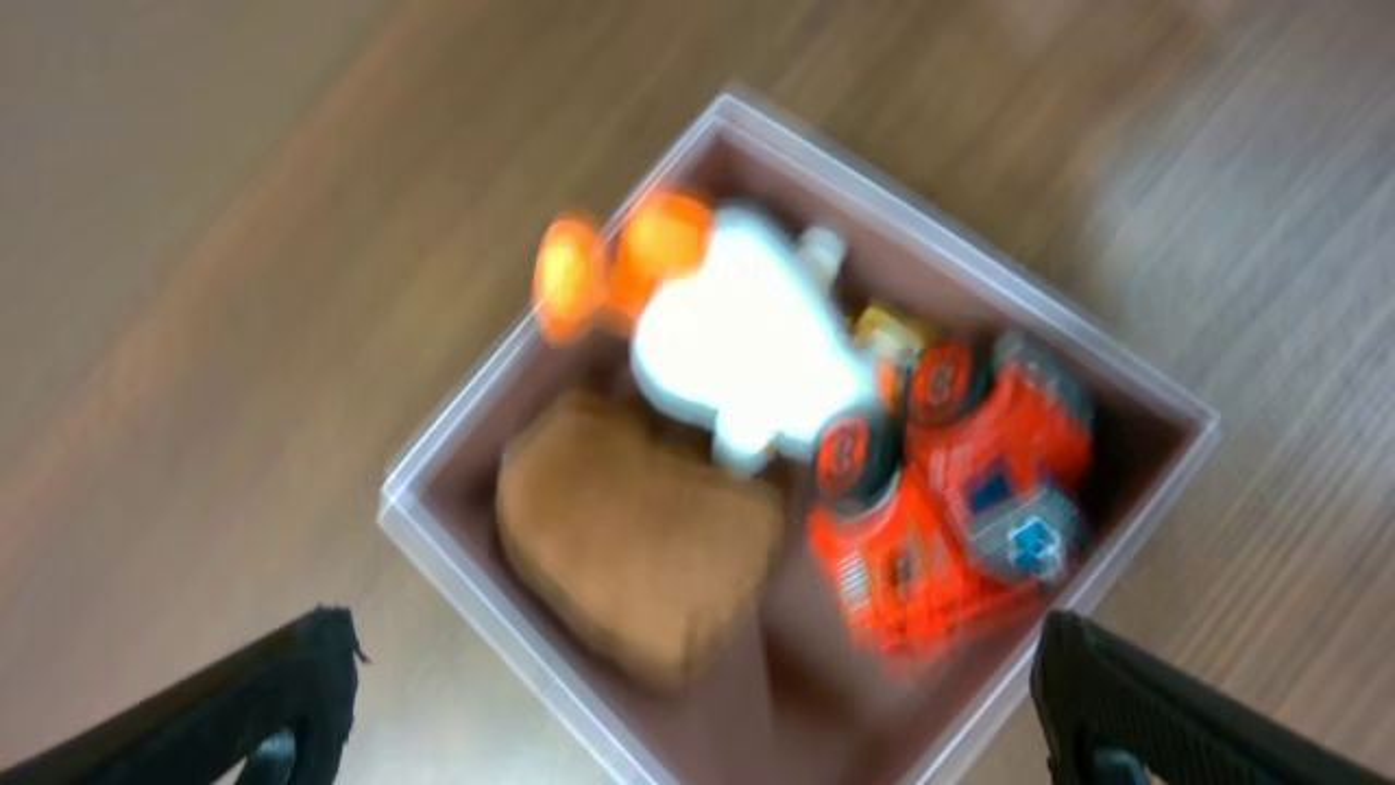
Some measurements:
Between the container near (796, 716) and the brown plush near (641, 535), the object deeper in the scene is the container.
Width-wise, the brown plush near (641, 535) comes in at 4.0 in.
